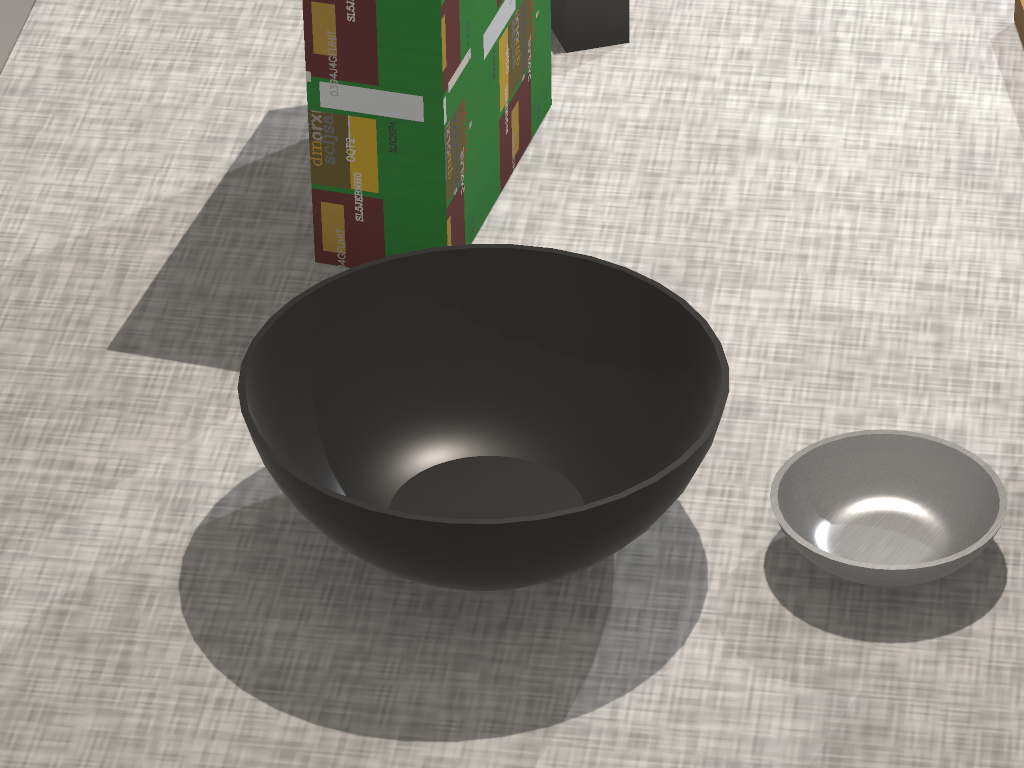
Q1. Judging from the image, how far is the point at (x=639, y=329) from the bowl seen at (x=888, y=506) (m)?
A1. 0.13

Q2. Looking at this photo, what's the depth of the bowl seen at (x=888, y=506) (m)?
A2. 1.74

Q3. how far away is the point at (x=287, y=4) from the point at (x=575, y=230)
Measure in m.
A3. 0.25

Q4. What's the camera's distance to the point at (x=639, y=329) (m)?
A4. 1.76

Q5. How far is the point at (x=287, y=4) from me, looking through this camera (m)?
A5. 2.09

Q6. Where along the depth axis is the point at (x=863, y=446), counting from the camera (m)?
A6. 1.74

